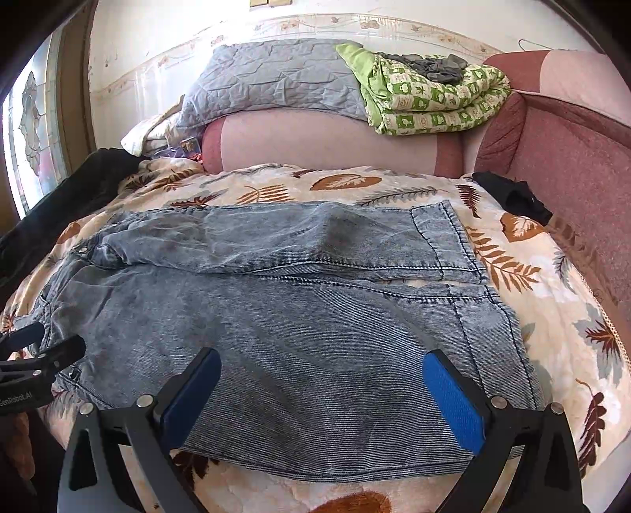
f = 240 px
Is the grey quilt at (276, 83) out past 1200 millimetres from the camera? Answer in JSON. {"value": false}
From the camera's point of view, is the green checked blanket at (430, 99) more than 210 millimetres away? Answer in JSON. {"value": true}
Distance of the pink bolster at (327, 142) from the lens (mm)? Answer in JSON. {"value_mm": 582}
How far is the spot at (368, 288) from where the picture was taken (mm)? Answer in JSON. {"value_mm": 228}
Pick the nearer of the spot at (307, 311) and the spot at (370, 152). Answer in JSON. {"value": "spot at (307, 311)"}
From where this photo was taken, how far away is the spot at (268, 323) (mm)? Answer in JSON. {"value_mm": 199}
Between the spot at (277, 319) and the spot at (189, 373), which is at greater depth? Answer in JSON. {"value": "spot at (277, 319)"}
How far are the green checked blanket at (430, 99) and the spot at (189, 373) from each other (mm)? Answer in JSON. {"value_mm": 641}
